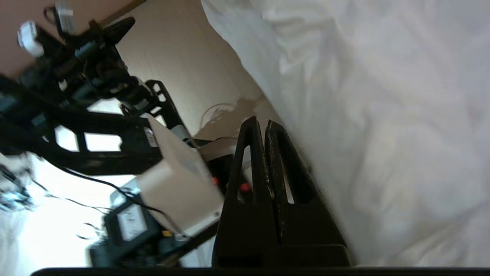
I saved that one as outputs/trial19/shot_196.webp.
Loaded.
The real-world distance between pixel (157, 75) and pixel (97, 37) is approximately 1.00 m.
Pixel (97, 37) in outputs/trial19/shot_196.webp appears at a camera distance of 0.51 m.
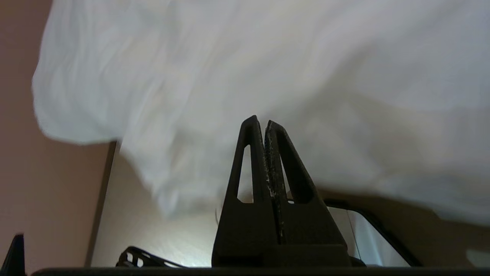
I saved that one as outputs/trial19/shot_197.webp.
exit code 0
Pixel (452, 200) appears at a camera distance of 0.13 m.
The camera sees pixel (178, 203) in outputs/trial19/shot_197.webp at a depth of 0.31 m.
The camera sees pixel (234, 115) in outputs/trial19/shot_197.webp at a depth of 0.21 m.
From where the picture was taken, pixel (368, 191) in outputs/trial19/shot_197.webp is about 0.16 m away.
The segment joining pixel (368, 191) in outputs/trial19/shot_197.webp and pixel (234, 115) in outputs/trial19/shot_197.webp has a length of 0.12 m.
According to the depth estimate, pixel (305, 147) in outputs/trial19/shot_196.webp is 0.39 m from the camera.
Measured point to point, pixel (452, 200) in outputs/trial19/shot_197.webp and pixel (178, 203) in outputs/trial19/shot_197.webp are 0.27 m apart.
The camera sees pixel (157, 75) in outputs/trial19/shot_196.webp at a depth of 1.47 m.
